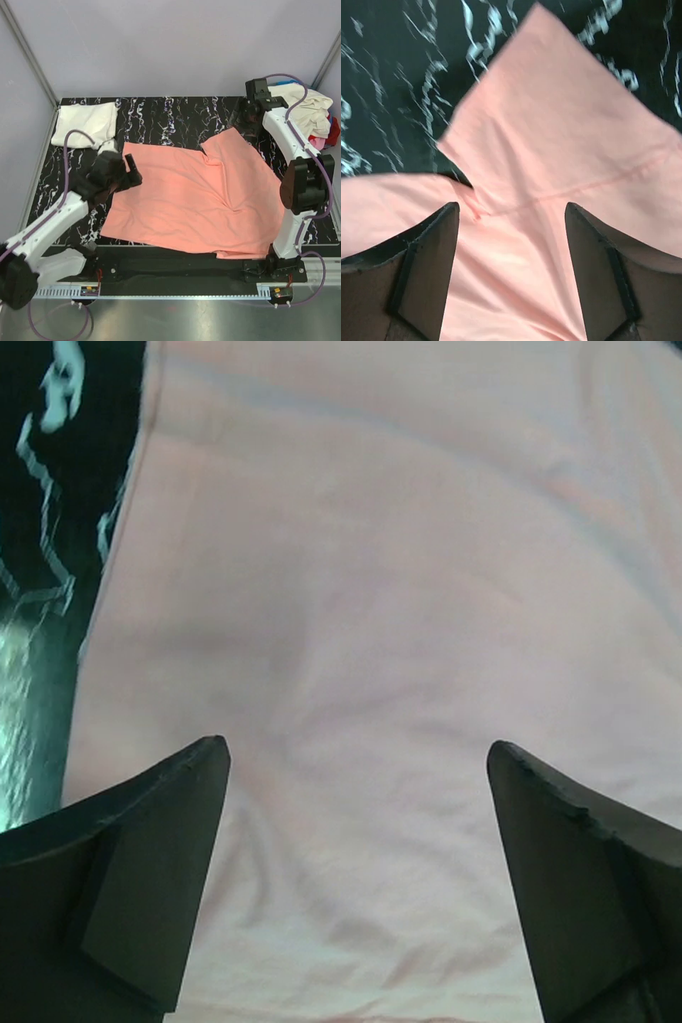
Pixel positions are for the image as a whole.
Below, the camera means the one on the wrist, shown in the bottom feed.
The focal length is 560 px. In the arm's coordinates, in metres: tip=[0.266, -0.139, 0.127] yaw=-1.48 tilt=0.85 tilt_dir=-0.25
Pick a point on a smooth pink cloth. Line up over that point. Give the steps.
Smooth pink cloth: pixel (406, 582)
Going straight down, the gripper lands at: (270, 708)
Gap right in the picture ≈ 0.068 m
Gap up in the picture ≈ 0.060 m
Picture right, in the arm's axes = (cos(yaw), sin(yaw)) = (cos(-1.48), sin(-1.48)) = (0.091, -0.996)
Picture up, in the arm's axes = (-sin(yaw), cos(yaw)) = (0.996, 0.091)
Move = gap right × picture right + gap up × picture up = 0.068 × (0.091, -0.996) + 0.060 × (0.996, 0.091) = (0.066, -0.062) m
New position = tip + move = (0.266, -0.139) + (0.066, -0.062) = (0.332, -0.201) m
Length of the move = √(0.066² + (-0.062)²) = 0.091 m
Lined up before the move (within 0.02 m)? 0.091 ≥ 0.02, so no
